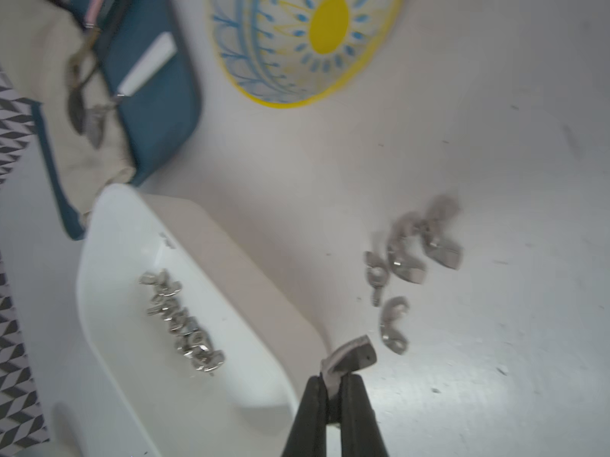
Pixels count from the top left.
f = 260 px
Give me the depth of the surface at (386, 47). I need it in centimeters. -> The camera is 16.0 centimeters from the surface at (386, 47).
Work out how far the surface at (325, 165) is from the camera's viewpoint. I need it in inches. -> It's roughly 7.3 inches from the lens.
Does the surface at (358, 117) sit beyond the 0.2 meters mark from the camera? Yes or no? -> No.
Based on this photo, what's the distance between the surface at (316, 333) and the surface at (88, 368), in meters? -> ~0.402 meters
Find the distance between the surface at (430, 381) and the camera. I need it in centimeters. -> Around 16.3 centimeters.
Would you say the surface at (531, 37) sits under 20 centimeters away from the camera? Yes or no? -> Yes.
